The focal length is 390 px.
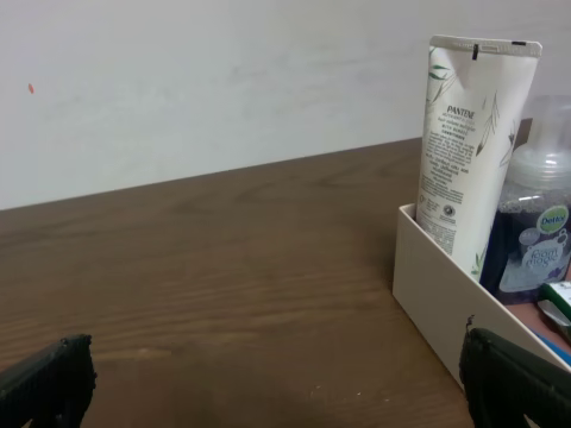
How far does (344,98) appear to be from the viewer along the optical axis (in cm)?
60.0

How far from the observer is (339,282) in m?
0.37

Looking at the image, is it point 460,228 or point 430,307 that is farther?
point 430,307

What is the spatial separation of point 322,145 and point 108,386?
46.4 centimetres

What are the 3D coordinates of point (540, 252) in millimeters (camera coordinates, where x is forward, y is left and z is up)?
(296, -191, -29)

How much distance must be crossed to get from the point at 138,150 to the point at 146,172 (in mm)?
38

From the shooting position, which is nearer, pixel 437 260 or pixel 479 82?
pixel 479 82

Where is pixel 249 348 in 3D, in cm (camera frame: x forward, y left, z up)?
(31.1, 3.0, -10.9)

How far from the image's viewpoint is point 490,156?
228mm

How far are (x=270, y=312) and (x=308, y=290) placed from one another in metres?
0.04

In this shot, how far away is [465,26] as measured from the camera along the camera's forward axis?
588mm

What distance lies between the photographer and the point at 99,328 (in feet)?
1.12

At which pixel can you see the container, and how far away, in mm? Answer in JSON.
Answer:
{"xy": [424, 279], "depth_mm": 285}

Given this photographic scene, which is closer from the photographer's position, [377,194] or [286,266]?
[286,266]

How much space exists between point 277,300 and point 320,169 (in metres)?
0.28

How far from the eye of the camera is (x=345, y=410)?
10.26 inches

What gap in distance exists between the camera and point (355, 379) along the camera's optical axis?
11.05 inches

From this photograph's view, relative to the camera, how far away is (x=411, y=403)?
0.860 feet
